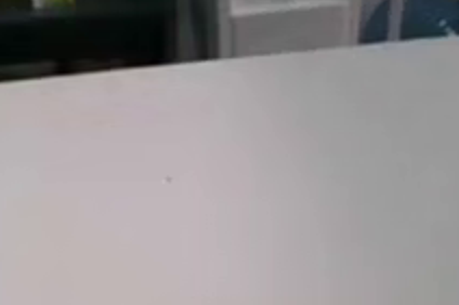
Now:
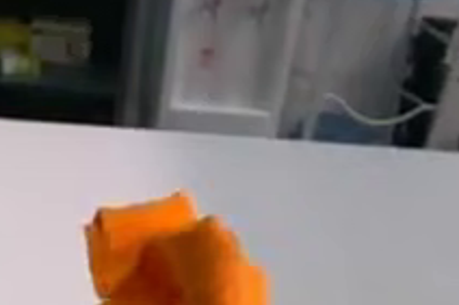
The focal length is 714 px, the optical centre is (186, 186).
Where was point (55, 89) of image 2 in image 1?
[94, 17]
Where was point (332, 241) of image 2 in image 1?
out of view
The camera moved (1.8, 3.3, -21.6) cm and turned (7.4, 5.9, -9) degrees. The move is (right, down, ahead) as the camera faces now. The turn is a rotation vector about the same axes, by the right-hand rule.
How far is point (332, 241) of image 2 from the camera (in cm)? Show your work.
Same point in image 1: out of view, so can't triangulate
Depth ≈ 53.4 cm
